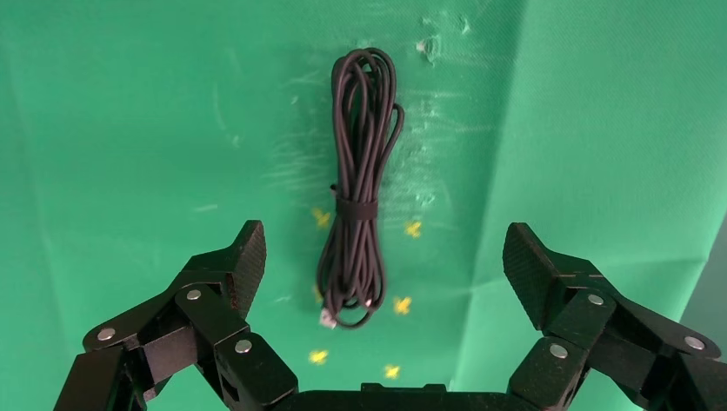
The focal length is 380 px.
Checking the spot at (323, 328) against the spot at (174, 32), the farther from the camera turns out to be the spot at (323, 328).
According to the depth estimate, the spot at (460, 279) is 26 centimeters from the camera.
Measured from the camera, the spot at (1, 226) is 27 centimeters away.
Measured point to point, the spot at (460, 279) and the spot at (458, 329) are 4 centimeters apart.
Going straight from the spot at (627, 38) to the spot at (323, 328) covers 27 centimeters.
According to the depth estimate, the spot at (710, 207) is 24 centimeters from the camera.
